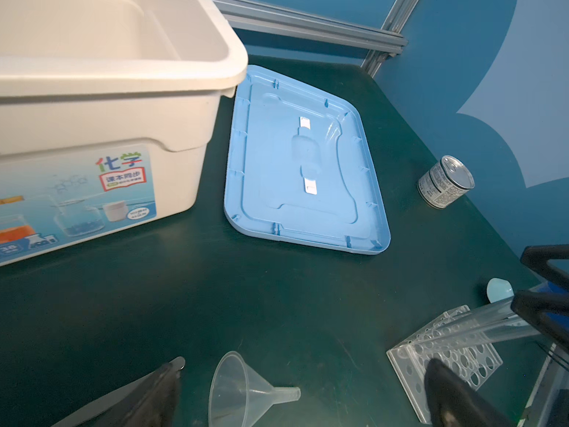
What's the forward offset of the printed label seen at x=30, y=205 from the fingertips along the tool axis?
89 millimetres
Is the pale blue plastic lid seen at x=301, y=186 within a radius of 100 millimetres around the gripper fingertips? (yes/no)
no
need to line up on the printed label seen at x=30, y=205, how much each way
170 millimetres left, 31 millimetres up
